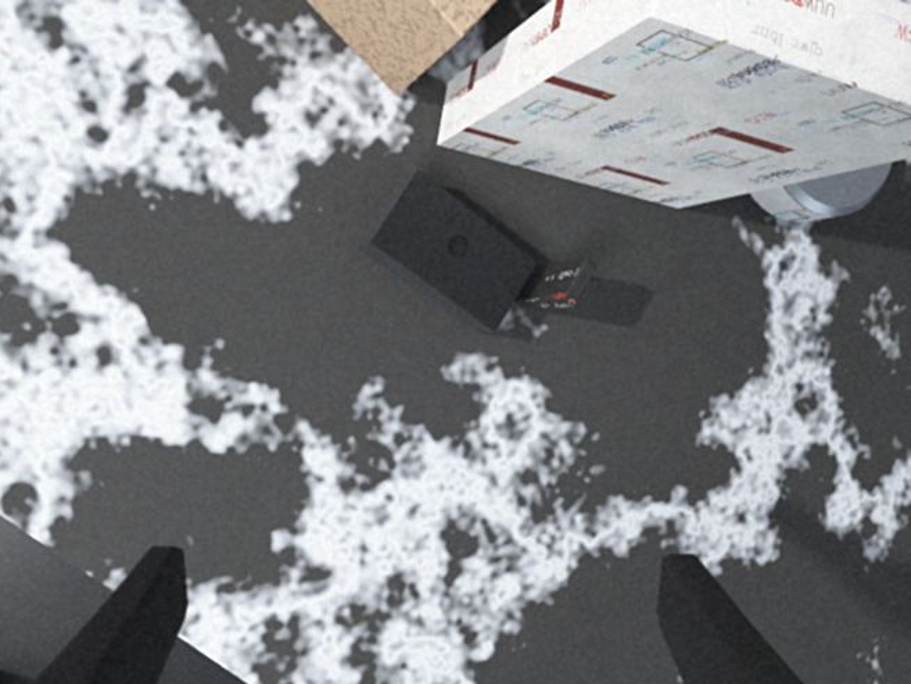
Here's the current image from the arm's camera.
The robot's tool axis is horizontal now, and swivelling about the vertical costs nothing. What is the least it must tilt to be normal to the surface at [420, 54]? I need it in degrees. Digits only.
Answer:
0
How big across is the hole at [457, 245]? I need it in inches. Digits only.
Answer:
0.4
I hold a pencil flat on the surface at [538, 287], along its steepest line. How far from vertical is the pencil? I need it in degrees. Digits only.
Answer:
0
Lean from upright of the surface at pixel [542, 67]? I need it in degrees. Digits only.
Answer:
0
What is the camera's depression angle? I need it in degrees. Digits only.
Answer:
69
